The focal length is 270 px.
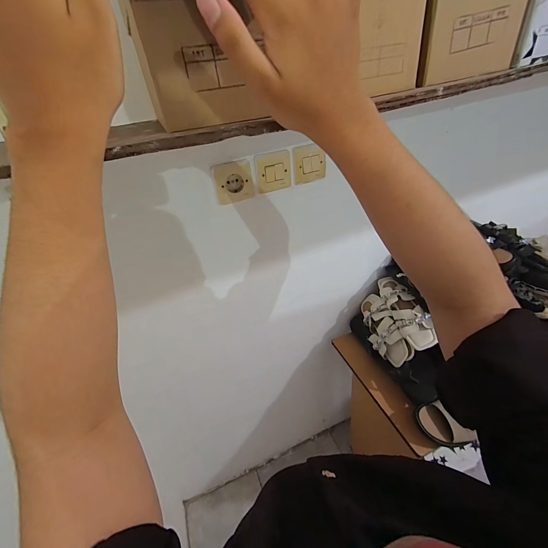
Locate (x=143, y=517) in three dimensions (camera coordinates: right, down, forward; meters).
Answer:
(-0.093, 0.174, 0.192)

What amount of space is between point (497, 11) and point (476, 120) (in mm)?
466

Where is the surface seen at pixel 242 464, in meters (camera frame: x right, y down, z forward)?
(-0.149, 0.900, 1.273)

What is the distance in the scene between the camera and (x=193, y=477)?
3.930 feet

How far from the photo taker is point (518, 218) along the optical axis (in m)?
0.805

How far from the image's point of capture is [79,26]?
5.33 inches

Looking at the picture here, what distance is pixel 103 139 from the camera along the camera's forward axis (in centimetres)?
17.0

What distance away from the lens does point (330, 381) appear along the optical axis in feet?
4.088

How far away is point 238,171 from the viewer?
1.816ft

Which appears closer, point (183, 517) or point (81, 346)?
point (81, 346)

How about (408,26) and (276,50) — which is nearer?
(276,50)

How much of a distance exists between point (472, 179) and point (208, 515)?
5.283ft

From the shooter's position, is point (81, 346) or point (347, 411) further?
point (347, 411)

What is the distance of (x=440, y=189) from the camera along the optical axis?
23.0cm

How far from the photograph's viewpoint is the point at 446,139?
764 millimetres

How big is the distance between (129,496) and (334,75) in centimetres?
33.1

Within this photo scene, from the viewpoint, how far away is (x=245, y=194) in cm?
58.1

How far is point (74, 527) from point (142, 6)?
357mm

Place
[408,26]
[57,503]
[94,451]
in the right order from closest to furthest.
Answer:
[57,503] → [94,451] → [408,26]

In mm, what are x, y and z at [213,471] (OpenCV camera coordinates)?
(-276, 906, 1235)

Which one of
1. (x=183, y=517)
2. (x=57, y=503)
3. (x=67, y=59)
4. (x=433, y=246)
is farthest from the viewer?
(x=183, y=517)

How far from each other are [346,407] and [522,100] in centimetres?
119.6

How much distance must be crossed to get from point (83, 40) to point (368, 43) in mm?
263
